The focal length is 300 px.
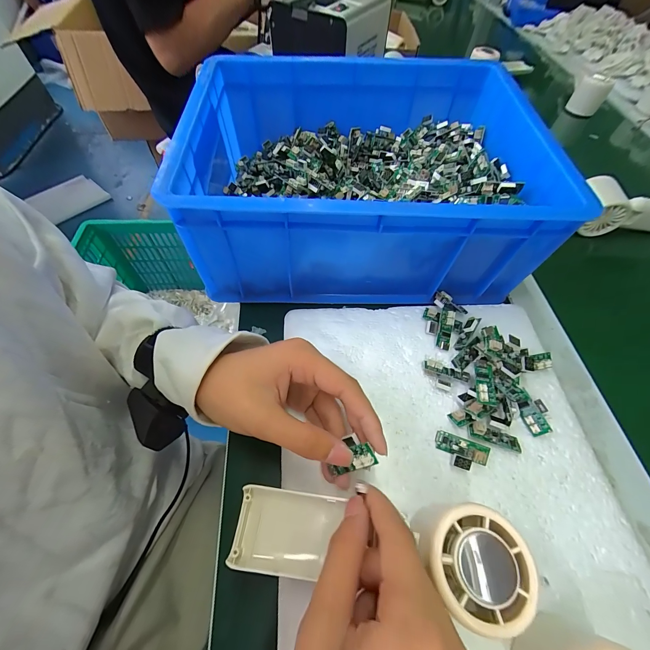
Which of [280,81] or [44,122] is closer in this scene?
[280,81]

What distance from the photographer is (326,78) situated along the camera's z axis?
1.122 ft

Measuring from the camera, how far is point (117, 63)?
0.871m

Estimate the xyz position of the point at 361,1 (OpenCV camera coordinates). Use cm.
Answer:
(4.8, -42.5, 39.2)

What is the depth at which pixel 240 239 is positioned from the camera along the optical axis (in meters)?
0.247

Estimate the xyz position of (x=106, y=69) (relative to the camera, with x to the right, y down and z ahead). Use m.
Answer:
(-0.652, -0.763, 0.893)

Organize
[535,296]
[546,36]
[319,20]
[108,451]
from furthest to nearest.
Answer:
[546,36] > [319,20] > [535,296] > [108,451]

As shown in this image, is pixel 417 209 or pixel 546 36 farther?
pixel 546 36

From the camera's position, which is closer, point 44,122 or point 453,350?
point 453,350

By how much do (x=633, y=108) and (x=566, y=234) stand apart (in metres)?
0.683

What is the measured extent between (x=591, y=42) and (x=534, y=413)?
1.006 m

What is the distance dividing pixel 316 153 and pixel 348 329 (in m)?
0.204

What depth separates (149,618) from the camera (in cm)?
28.8

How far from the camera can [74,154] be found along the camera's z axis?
5.285 feet

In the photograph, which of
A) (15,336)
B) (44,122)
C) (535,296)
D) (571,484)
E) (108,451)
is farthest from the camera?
(44,122)

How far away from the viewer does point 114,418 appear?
0.954ft

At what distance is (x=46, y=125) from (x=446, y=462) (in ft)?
8.146

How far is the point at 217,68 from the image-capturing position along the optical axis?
33.0 centimetres

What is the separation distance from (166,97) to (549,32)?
3.412 feet

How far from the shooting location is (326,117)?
0.379m

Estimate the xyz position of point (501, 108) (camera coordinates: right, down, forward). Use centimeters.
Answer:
(20.3, -24.8, 34.2)

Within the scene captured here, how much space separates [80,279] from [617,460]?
47.7 cm

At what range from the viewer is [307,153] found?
12.79 inches
